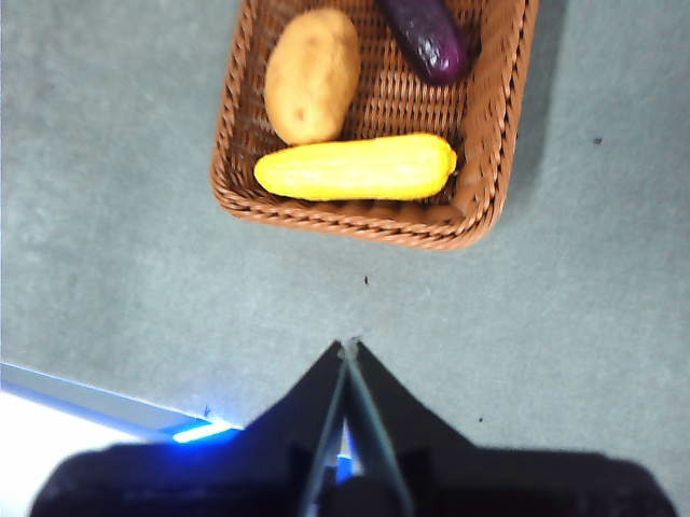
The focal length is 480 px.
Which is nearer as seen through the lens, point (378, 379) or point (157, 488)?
point (157, 488)

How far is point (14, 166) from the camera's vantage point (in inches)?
17.50

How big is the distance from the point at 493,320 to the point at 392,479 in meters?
0.28

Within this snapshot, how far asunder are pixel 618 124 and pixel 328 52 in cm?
20.0

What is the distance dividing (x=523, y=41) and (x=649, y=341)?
0.21m

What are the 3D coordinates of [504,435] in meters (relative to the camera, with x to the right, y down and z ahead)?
(0.102, 0.122, 0.332)

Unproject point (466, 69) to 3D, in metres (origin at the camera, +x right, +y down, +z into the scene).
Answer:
(0.076, -0.127, 0.331)

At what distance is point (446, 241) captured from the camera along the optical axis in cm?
28.8

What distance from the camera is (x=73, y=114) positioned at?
43.4 centimetres

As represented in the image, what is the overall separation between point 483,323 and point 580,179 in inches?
4.68

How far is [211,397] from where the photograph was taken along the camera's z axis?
38.3 centimetres

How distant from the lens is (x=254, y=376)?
0.38 meters

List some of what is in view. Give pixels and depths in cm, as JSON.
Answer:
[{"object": "eggplant", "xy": [427, 39], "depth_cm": 31.7}, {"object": "corn cob", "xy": [356, 167], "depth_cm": 31.1}, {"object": "basket", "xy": [356, 225], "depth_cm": 30.5}, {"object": "potato", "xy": [312, 74], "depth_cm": 31.1}, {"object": "bare table", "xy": [129, 215], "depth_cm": 41.3}]

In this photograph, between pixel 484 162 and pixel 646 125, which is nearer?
pixel 484 162

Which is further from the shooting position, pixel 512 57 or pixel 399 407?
pixel 512 57

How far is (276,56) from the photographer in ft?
1.05

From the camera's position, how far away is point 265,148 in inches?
14.23

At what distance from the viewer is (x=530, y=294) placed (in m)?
0.34
